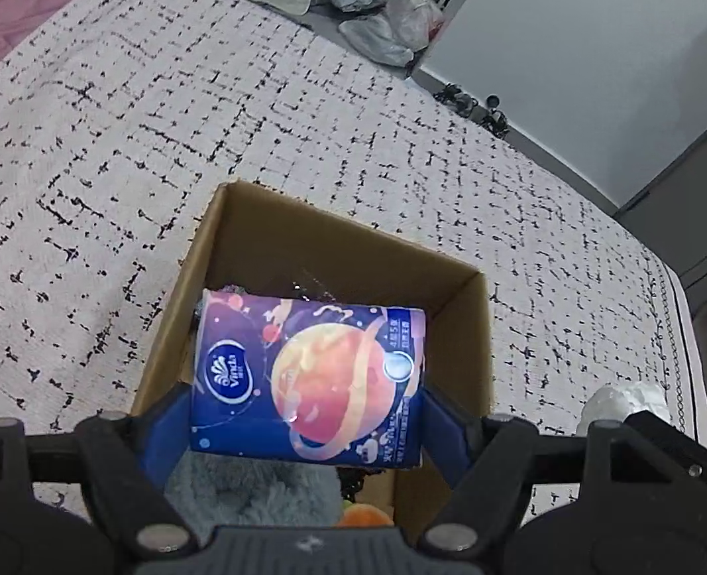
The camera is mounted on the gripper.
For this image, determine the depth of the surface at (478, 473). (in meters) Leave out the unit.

0.081

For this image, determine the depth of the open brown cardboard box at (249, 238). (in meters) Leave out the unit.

0.267

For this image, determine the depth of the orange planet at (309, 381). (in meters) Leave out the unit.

0.140

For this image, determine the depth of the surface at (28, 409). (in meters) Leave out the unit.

0.216

